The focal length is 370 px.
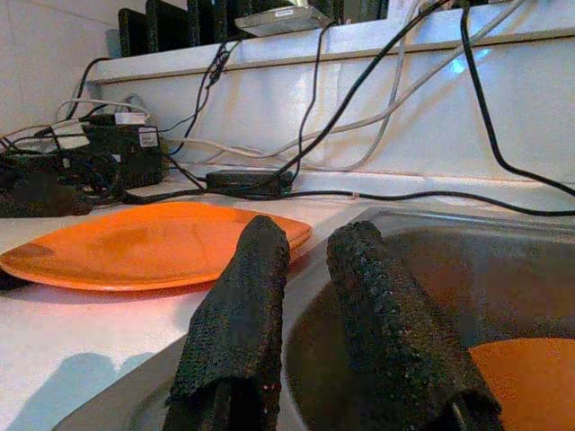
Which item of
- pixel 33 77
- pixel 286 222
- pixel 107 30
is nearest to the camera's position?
pixel 286 222

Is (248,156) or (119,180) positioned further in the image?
(248,156)

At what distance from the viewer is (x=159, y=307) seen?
0.748ft

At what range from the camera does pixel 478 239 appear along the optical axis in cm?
38.3

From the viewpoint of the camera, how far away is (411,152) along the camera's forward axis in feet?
1.618

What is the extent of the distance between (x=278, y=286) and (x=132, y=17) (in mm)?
843

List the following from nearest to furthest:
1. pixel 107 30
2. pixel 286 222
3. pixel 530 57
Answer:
pixel 286 222 → pixel 530 57 → pixel 107 30

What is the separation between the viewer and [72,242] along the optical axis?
0.318m

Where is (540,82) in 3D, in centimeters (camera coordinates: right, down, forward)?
(28.9, -14.7, 40.9)

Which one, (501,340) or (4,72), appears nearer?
(501,340)

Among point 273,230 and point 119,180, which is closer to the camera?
point 273,230

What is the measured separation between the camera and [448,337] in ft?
0.206

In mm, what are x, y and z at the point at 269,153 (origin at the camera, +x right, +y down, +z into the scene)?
(-30, -93, 579)

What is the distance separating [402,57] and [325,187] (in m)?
0.203

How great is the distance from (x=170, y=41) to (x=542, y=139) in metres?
0.657

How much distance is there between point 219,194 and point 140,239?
21.7 centimetres

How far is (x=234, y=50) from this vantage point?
56.9cm

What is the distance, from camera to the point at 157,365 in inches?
6.56

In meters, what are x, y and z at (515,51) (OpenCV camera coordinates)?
(0.262, -0.183, 0.412)

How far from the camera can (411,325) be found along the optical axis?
0.063 m

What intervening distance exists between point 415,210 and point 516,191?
0.404 feet

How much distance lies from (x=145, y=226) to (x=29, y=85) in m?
0.516

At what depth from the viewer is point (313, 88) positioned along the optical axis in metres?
0.529
